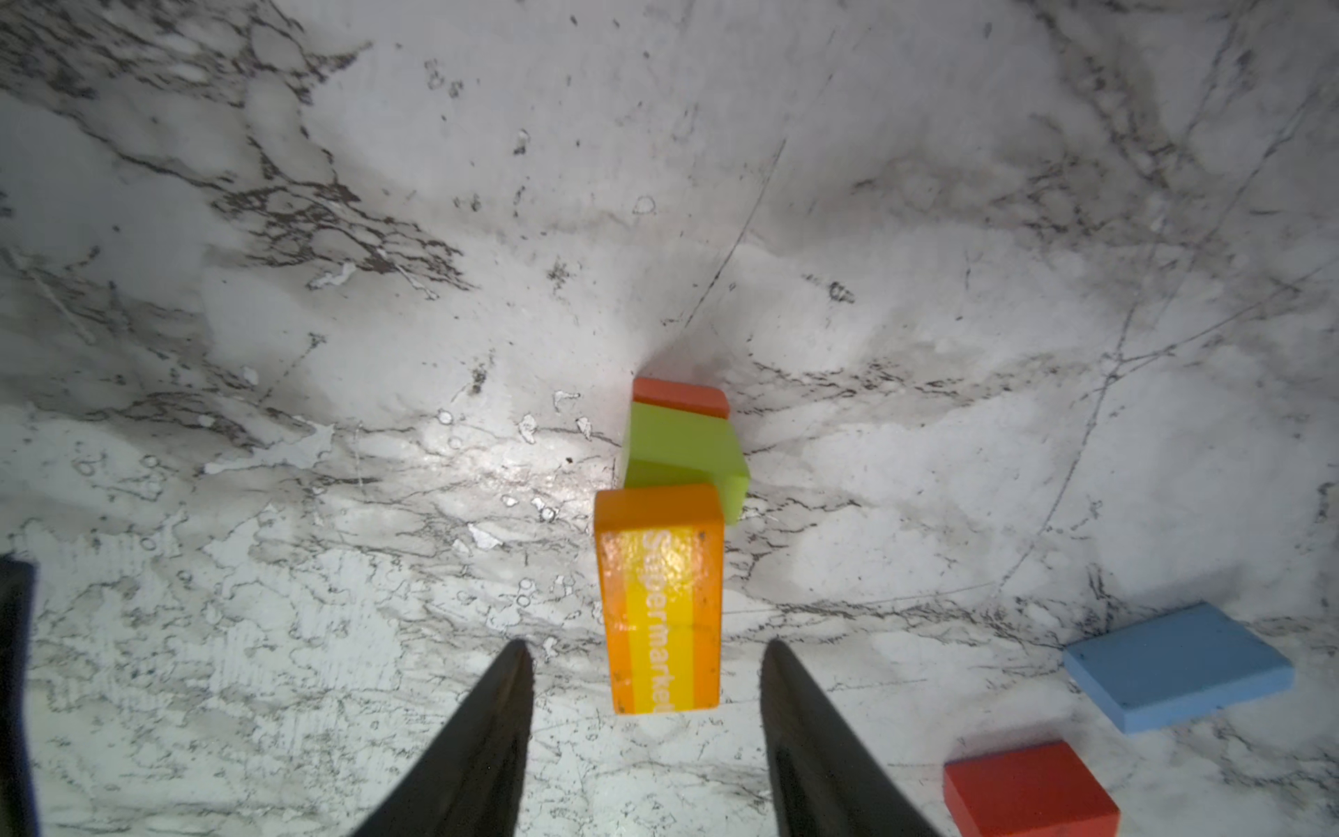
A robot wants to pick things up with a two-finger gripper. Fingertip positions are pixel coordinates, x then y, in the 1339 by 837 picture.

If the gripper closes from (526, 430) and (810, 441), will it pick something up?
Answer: Yes

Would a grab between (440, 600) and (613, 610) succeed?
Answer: No

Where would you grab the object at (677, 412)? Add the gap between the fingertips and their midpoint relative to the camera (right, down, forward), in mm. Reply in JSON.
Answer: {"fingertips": [[565, 520], [746, 538]], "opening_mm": 53, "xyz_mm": [2, 35, 137]}

